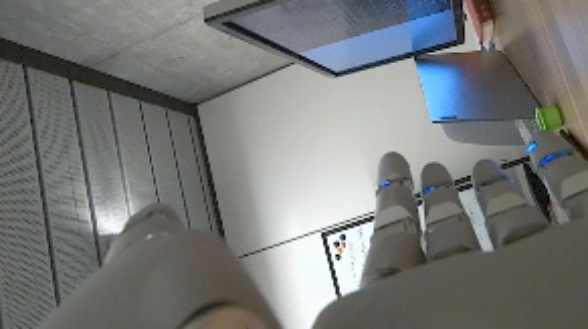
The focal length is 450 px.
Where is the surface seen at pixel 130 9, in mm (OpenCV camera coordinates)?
(-586, -528, 1708)

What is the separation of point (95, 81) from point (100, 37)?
0.871 feet

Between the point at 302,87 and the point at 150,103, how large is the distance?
77.8 centimetres

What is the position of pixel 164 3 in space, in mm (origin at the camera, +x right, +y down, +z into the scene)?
(-470, -559, 1723)

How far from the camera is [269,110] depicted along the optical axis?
2545 millimetres

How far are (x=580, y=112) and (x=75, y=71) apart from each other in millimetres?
1901

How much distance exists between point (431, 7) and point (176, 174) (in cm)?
183.9

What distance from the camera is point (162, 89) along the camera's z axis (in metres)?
2.394

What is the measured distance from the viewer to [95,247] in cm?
180.4

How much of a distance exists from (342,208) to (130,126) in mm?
1088

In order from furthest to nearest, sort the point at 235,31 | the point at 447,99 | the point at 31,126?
the point at 31,126 → the point at 447,99 → the point at 235,31

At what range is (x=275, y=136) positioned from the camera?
2522 millimetres

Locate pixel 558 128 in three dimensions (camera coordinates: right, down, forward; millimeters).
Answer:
(475, -60, 745)

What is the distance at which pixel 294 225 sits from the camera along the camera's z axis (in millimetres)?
2455

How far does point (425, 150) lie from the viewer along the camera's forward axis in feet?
7.281

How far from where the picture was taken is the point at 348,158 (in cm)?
236.1

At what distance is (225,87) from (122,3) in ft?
3.214

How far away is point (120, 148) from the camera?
81.21 inches

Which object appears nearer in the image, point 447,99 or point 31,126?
point 447,99

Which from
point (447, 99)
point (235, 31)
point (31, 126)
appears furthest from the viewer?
point (31, 126)

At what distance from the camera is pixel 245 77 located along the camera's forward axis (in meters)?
2.551
